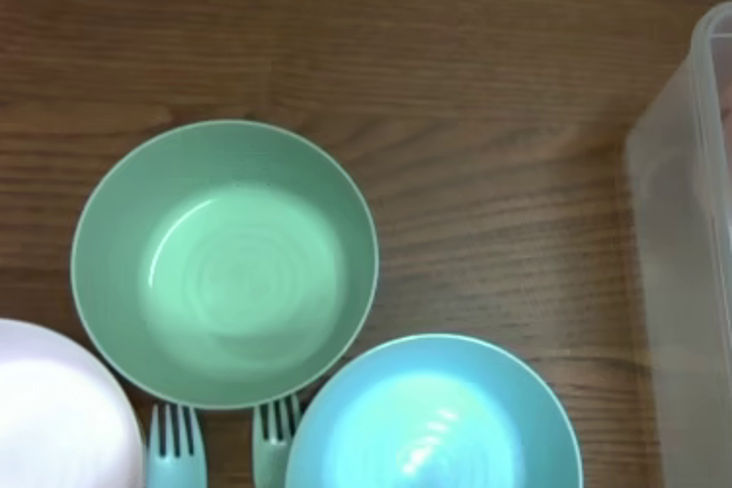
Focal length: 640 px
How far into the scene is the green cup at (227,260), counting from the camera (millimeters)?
299 mm

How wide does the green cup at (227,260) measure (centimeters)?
12.1 cm

